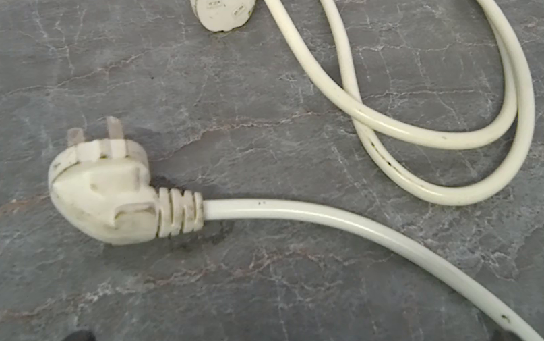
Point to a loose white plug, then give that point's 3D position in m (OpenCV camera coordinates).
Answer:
(105,200), at (-0.057, 0.008, 0.162)

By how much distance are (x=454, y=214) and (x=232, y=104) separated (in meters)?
0.109

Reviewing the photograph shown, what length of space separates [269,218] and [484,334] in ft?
0.284

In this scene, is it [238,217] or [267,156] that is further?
[267,156]

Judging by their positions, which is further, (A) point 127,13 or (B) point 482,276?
(A) point 127,13

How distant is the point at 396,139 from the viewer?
0.678 feet

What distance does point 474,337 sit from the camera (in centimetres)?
17.0

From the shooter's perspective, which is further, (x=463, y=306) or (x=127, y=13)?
(x=127, y=13)

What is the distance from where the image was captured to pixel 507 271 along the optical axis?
183 millimetres

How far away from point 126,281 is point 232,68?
107 mm

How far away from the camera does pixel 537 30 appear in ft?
0.837

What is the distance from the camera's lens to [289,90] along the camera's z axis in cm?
22.3

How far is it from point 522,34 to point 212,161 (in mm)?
193

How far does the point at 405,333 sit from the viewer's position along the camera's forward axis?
170mm

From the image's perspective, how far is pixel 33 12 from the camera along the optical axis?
0.800 feet

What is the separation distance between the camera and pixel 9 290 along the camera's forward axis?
0.564 feet

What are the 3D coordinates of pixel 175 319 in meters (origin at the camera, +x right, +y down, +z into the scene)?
(-0.033, 0.047, 0.169)

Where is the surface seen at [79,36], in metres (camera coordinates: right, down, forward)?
(-0.101, -0.067, 0.237)
